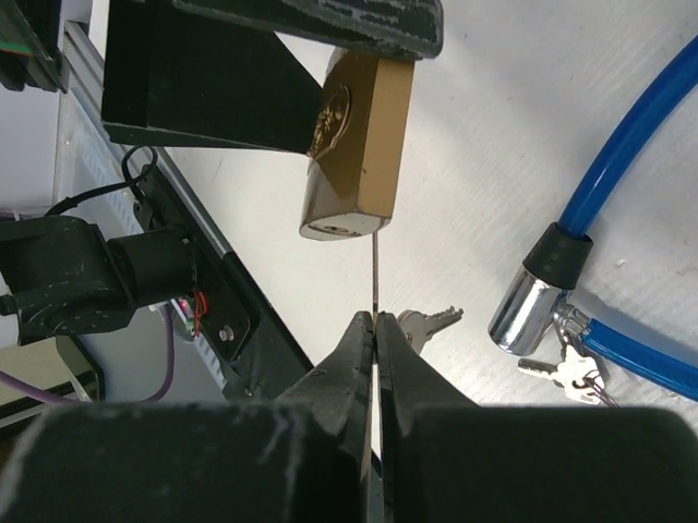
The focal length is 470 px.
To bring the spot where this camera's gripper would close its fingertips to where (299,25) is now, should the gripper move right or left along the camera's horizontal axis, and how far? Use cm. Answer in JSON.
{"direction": "left", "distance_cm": 1.9}

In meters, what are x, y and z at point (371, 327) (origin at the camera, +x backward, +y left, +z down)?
(-0.128, -0.006, 0.018)

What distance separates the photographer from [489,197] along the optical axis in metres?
0.23

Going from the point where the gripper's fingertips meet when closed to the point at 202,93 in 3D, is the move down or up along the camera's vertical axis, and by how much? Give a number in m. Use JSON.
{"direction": "up", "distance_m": 0.073}

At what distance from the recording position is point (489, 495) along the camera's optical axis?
0.03 m

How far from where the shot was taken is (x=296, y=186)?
326 millimetres

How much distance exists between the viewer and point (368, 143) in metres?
0.11

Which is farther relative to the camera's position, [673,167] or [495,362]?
[495,362]

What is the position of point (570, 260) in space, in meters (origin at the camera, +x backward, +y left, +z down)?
(-0.186, -0.091, 0.000)

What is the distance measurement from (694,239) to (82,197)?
47.9 centimetres

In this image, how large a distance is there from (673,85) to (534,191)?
68mm

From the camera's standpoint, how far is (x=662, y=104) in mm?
159

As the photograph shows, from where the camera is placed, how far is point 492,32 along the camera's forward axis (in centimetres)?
20.9

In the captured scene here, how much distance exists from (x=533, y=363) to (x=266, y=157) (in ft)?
0.74

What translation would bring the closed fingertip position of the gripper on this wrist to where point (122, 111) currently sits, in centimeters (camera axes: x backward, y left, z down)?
(-0.3, 8.0, -6.6)

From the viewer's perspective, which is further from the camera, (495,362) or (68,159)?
(68,159)

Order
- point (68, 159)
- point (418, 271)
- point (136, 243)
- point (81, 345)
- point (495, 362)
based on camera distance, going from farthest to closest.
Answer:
1. point (81, 345)
2. point (68, 159)
3. point (136, 243)
4. point (418, 271)
5. point (495, 362)

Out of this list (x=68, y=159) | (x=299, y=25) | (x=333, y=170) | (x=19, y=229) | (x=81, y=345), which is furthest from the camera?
(x=81, y=345)

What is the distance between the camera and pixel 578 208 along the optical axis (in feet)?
0.60

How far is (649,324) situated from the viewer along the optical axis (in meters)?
0.19

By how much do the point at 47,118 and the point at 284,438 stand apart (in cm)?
72.0

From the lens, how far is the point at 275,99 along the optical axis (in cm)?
16.0

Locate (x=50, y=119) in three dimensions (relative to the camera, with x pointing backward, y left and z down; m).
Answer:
(-0.621, 0.376, -0.180)

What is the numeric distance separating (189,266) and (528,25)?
330mm

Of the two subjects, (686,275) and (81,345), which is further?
(81,345)

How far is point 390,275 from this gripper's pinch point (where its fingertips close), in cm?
13.6

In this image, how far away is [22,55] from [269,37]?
0.227ft
